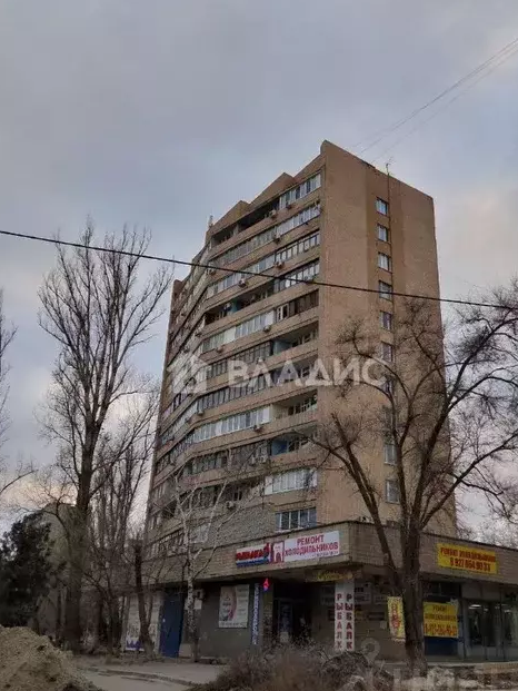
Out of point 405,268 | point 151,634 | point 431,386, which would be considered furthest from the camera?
point 405,268

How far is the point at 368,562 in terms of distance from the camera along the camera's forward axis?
899 inches

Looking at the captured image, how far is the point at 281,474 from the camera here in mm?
37667

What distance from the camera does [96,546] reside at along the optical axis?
97.1 feet

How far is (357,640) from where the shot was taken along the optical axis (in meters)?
24.2

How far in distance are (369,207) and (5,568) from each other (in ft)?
111

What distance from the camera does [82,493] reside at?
28.5 m

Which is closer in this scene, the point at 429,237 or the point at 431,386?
the point at 431,386

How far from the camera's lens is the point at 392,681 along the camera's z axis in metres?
12.8

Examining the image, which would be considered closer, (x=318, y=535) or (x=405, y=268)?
(x=318, y=535)

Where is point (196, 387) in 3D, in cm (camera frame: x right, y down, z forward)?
(-450, 304, 4794)

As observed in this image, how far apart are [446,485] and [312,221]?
2661 cm

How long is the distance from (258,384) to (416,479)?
67.0ft

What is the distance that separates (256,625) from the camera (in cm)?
2716

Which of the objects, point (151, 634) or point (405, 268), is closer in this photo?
point (151, 634)

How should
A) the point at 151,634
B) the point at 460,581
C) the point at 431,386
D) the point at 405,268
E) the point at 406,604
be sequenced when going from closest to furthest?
the point at 406,604 < the point at 431,386 < the point at 460,581 < the point at 151,634 < the point at 405,268

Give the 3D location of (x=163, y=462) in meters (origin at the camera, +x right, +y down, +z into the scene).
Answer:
(-7.69, 9.46, 53.87)

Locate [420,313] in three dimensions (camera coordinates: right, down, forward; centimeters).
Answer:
(522, -104, 2137)

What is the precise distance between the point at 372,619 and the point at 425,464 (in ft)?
30.1

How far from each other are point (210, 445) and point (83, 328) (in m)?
15.3

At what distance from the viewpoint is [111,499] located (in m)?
37.3

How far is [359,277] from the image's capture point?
4328 centimetres

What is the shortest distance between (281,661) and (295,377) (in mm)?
28037
